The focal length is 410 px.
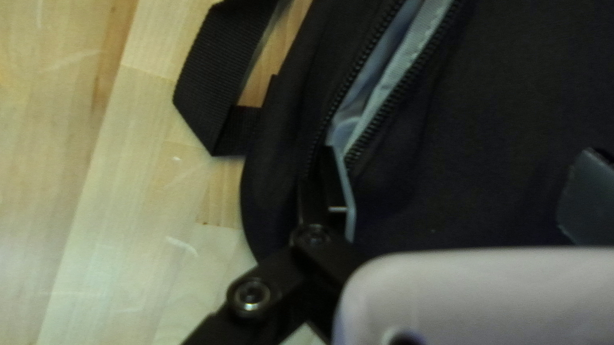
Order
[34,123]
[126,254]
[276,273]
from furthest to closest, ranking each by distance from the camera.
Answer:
1. [126,254]
2. [34,123]
3. [276,273]

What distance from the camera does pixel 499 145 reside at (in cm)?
23.3

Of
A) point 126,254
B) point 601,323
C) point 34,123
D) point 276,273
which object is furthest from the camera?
point 126,254

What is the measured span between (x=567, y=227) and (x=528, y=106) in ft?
0.306

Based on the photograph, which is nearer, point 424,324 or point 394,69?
point 424,324

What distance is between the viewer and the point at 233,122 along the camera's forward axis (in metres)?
0.202

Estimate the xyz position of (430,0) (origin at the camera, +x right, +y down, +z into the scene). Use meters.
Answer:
(0.051, -0.071, 0.170)

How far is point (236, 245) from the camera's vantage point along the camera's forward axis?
234mm

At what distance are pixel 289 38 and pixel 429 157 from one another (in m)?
0.100

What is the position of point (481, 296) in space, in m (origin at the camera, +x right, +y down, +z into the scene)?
(0.033, 0.024, 0.080)

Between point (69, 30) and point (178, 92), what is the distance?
5.0 centimetres

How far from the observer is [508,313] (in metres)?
0.075

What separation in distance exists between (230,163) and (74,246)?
0.276ft

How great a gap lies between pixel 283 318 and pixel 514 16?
0.198 metres

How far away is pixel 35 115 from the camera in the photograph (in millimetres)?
163

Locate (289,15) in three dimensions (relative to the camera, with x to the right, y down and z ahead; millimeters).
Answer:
(-9, -78, 201)

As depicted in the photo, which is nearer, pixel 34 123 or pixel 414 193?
pixel 34 123

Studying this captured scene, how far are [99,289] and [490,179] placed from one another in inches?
8.62

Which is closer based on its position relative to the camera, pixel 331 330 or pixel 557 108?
pixel 331 330

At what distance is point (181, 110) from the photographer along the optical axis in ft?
0.623

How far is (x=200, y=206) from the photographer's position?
214 millimetres

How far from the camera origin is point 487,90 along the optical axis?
8.83 inches

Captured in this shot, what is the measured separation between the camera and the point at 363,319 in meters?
0.079
